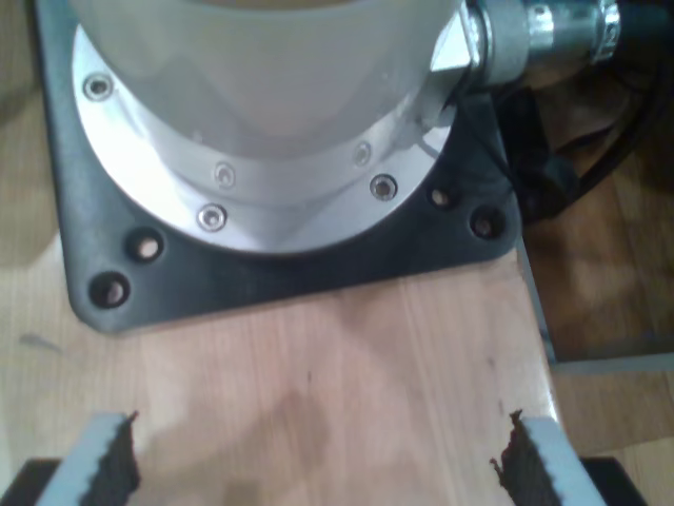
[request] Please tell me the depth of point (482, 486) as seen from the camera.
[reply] 20.3 centimetres
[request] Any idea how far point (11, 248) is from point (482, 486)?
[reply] 16.6 centimetres
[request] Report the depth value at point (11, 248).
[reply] 20.3 centimetres
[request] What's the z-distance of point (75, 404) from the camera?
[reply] 19.7 centimetres
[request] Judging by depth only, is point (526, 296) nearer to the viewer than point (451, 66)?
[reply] No
